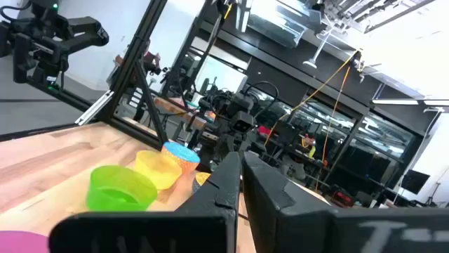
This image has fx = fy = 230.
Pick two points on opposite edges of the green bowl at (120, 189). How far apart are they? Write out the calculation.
Actual size ≈ 11.5 cm
Edge pixels: (88, 188), (156, 188)
Size in the image = 156 − 88 = 68 px
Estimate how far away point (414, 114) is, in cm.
430.4
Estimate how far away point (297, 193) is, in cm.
6.8
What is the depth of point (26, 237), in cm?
23.1
